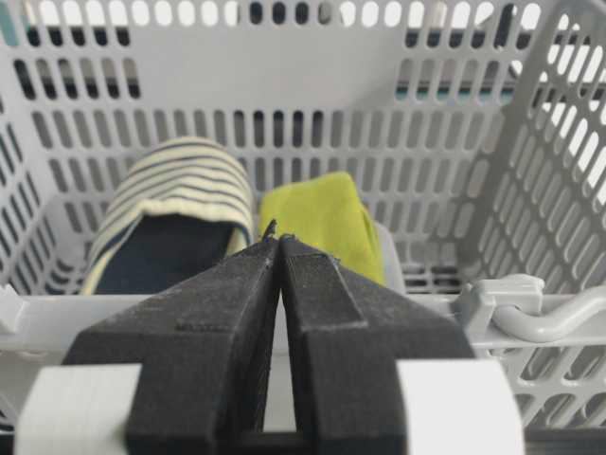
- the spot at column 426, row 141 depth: 0.523 m.
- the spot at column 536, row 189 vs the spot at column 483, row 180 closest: The spot at column 536, row 189.
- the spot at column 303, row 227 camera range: 0.430 m.
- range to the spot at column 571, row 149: 0.404 m.
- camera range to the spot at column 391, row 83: 0.475 m.
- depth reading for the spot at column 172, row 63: 0.460 m.
